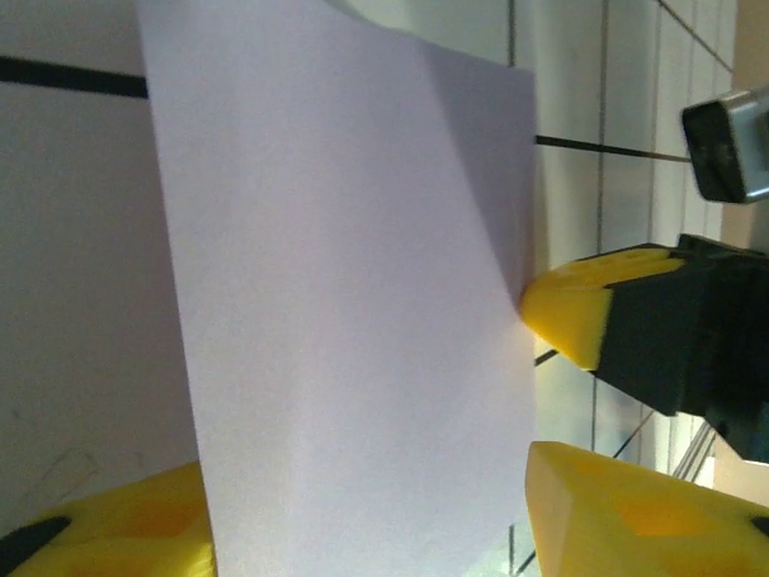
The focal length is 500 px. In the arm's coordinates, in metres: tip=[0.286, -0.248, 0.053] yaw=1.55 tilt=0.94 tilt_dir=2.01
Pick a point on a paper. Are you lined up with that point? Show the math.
Paper: pixel (345, 159)
Going straight down, the gripper lands at: (265, 412)
Gap right in the picture ≈ 0.027 m
Gap up in the picture ≈ 0.064 m
Picture right, in the arm's axes = (cos(yaw), sin(yaw)) = (cos(1.55), sin(1.55)) = (0.021, 1.000)
Picture up, in the arm's axes = (-sin(yaw), cos(yaw)) = (-1.000, 0.021)
Move = gap right * picture right + gap up * picture up = 0.027 * (0.021, 1.000) + 0.064 * (-1.000, 0.021) = (-0.063, 0.028) m
Target = tip + move = (0.286, -0.248) + (-0.063, 0.028) = (0.223, -0.220) m
Length of the move = sqrt((-0.063)^2 + 0.028^2) = 0.069 m
Lined up (within 0.02 m)? 0.069 >= 0.02, so no
